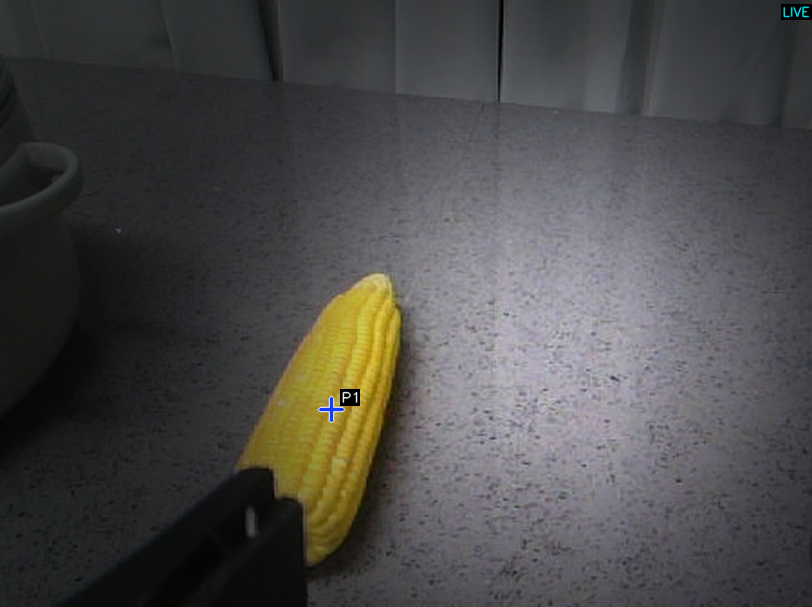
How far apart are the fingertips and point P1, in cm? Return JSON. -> {"result_cm": 27.1}
